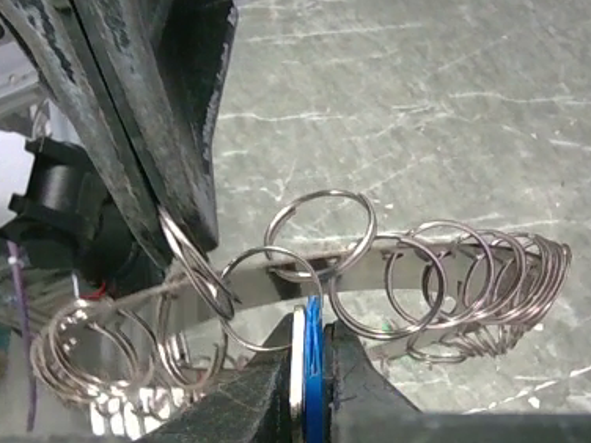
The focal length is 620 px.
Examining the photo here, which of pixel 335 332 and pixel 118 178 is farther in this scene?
pixel 335 332

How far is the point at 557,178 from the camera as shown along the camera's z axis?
52.0 cm

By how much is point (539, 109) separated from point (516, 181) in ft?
0.25

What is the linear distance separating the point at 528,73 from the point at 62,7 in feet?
1.78

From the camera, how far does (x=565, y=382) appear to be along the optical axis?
1.472ft

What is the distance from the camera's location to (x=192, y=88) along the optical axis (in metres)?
0.14

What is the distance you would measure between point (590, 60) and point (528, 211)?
166mm

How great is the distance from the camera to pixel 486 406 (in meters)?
0.46

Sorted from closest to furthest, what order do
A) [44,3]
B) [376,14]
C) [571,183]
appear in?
[44,3] → [571,183] → [376,14]

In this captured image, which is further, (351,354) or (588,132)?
(588,132)

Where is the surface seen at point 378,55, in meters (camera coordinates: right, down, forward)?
(0.084, -0.167, 0.628)

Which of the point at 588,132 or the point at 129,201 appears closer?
the point at 129,201

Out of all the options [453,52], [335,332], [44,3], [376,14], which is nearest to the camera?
[44,3]

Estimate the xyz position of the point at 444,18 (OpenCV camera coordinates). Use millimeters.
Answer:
(151, -206, 626)

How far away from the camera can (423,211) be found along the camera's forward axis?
541mm

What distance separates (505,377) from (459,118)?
24.3 cm

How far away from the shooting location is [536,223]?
508 millimetres

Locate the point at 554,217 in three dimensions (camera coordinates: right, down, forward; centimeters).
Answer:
(21.8, -0.3, 50.6)

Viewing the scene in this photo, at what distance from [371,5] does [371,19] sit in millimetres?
20

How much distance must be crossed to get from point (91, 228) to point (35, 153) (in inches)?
2.89

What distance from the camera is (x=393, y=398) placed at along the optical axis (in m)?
0.09

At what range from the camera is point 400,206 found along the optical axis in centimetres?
55.0

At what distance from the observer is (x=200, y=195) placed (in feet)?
0.37
